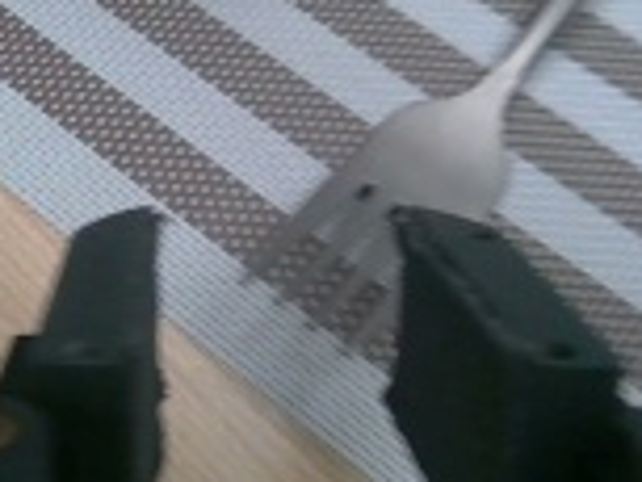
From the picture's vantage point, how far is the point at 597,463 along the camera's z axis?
0.078 m

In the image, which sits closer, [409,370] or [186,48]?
[409,370]

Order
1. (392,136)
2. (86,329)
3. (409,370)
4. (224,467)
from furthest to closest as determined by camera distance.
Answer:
(392,136) > (224,467) > (409,370) > (86,329)

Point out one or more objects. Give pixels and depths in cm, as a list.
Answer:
- silver metal fork (488, 132): 16.1 cm

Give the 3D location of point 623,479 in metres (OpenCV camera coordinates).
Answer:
(0.023, 0.018, 0.073)

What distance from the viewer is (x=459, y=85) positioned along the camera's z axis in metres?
0.165

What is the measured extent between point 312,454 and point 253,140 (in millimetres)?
53

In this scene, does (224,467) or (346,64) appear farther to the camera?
(346,64)

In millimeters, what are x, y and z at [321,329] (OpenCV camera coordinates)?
(0, 14, 144)

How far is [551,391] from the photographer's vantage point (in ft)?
0.249

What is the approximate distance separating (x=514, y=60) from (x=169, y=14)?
6.2 cm

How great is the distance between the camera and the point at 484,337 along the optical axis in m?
0.081

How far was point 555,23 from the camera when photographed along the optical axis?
17.2 centimetres

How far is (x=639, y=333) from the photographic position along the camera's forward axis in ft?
0.496

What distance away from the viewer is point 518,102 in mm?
165

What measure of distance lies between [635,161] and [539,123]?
1.7 centimetres

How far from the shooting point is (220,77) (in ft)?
0.521

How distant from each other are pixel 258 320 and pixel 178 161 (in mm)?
31
